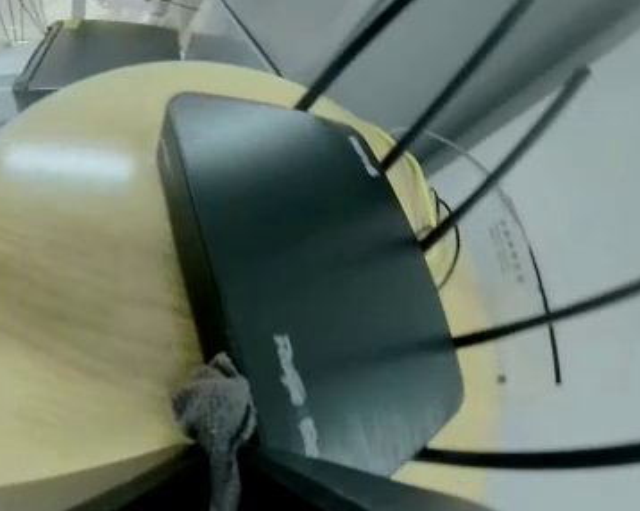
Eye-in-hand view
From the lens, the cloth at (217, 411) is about 86 mm away.
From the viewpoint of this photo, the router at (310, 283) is 140 mm away.
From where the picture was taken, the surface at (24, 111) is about 116 mm away.
